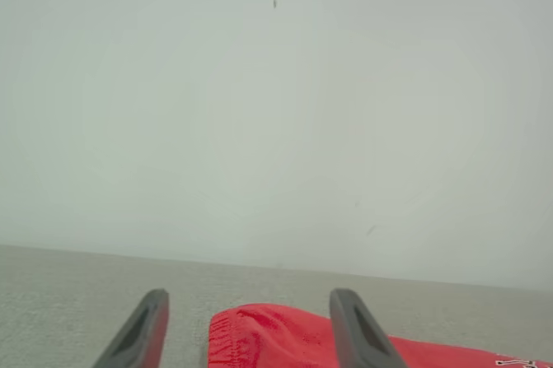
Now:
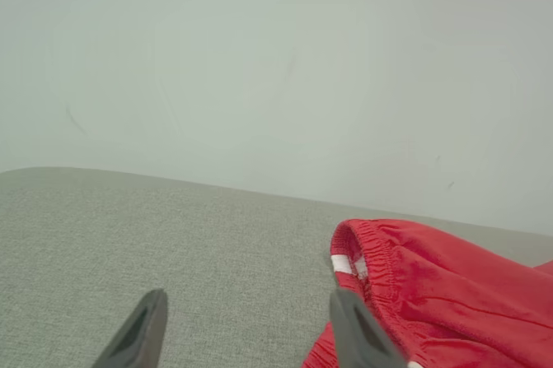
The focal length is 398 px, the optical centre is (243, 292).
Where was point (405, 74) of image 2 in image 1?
[315, 125]
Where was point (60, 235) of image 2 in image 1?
out of view
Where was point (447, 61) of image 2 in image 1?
[356, 112]
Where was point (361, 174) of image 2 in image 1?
[274, 231]
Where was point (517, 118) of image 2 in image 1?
[430, 170]
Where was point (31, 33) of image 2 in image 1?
out of view
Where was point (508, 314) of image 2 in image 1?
out of view
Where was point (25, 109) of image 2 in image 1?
out of view
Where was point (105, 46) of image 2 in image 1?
out of view
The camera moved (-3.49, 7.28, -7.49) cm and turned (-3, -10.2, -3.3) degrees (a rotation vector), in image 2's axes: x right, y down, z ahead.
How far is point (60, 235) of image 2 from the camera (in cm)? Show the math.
Match in image 1: out of view, so can't triangulate
Estimated depth ≈ 32.4 cm
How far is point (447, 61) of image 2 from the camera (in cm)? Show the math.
Match in image 1: (356, 112)
Lens distortion: too large to triangulate
Estimated depth ≈ 52.3 cm
